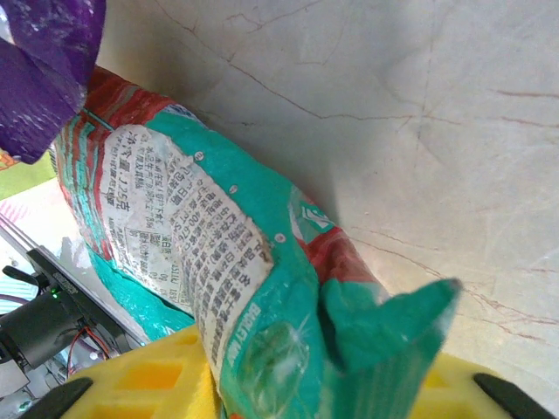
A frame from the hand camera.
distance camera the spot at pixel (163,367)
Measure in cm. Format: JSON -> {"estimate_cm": 7.0}
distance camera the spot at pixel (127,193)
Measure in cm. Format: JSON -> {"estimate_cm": 8.4}
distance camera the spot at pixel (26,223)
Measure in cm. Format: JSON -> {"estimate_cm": 37.7}
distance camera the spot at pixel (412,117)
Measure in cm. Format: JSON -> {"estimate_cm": 6.7}
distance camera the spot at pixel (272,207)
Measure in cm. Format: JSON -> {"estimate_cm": 6.7}
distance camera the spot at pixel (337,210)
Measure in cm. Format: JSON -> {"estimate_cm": 9.0}
